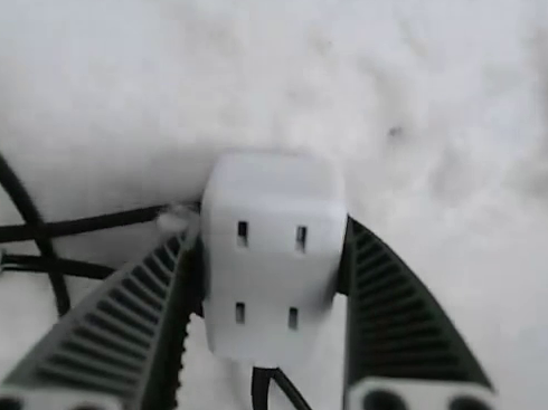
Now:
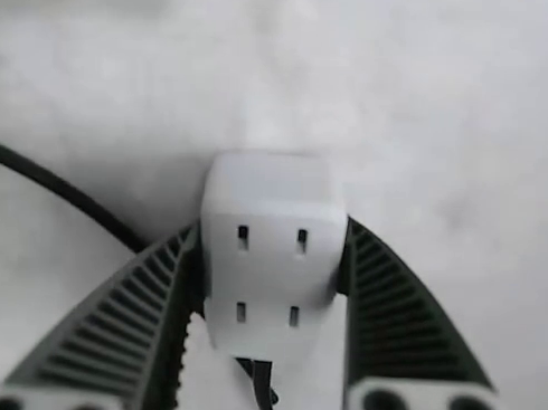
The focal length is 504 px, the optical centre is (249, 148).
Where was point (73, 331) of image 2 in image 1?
on the gripper
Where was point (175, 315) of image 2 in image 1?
on the gripper
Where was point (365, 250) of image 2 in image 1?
on the gripper
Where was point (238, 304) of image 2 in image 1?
moved
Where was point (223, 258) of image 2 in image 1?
moved
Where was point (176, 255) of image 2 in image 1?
on the gripper
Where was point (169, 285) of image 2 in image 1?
on the gripper
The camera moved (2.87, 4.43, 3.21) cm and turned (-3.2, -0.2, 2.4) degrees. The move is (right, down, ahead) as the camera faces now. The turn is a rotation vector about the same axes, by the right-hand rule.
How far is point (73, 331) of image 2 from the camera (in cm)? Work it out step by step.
Same point in image 1: it moves with the camera, so can't triangulate
Depth ≈ 9.0 cm
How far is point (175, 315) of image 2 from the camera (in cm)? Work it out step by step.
Same point in image 1: it moves with the camera, so can't triangulate
Depth ≈ 10.1 cm
